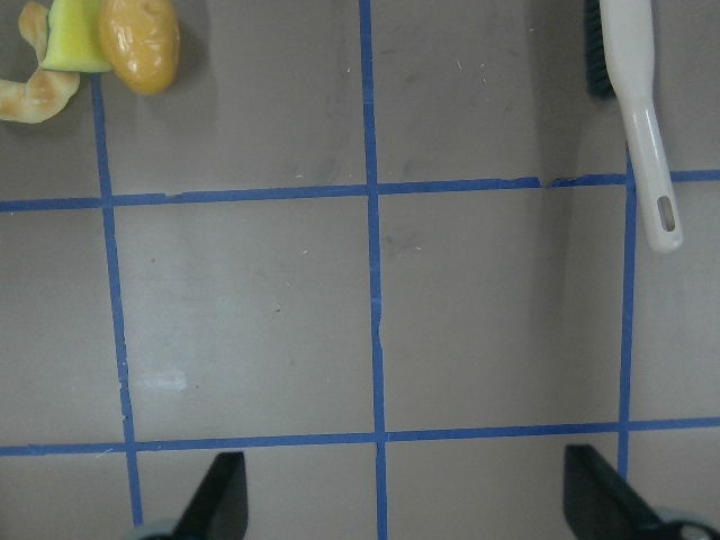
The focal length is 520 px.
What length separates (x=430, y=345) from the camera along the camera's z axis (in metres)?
0.499

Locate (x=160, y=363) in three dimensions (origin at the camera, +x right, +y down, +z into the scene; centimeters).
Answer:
(-19.2, 8.8, 50.0)

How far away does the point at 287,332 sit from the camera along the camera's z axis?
0.496 meters

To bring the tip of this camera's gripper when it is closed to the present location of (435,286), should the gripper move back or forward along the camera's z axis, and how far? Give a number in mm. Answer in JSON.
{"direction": "forward", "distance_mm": 330}

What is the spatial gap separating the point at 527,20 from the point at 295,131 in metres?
0.226

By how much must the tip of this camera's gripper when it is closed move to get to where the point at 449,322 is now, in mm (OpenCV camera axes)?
(71, -10, 335)

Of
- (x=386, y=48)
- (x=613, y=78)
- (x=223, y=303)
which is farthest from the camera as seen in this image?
(x=223, y=303)

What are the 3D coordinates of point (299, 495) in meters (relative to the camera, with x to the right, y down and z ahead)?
(-0.061, 0.222, 0.519)

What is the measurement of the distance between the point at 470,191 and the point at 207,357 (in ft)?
0.959

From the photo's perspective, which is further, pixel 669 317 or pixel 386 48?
pixel 669 317

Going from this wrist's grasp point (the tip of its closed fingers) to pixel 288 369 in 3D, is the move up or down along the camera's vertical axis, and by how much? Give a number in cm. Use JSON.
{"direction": "down", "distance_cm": 3.6}

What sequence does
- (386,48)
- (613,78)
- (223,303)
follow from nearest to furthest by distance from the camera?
(613,78) → (386,48) → (223,303)

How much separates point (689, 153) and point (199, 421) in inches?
20.60

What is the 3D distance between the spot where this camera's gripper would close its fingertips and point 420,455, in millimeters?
376

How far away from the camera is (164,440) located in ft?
1.674

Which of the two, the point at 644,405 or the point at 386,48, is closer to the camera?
the point at 386,48

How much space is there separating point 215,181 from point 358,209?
13.3cm

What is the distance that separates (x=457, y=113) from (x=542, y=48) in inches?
3.66

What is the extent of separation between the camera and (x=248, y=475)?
0.516 meters

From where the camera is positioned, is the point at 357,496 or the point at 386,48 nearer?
the point at 386,48

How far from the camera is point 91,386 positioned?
502 mm

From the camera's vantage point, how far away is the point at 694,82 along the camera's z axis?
1.529 ft

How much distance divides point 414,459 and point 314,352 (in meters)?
0.146

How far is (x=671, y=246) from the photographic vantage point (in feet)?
1.298

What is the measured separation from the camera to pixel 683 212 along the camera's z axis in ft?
1.583

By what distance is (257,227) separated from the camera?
1.583 ft

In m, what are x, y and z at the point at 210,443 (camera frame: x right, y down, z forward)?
(-0.147, 0.168, 0.511)
